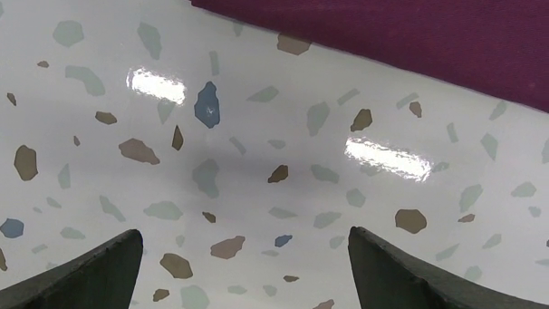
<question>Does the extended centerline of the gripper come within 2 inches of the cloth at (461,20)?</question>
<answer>no</answer>
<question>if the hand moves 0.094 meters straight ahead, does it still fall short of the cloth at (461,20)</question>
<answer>no</answer>
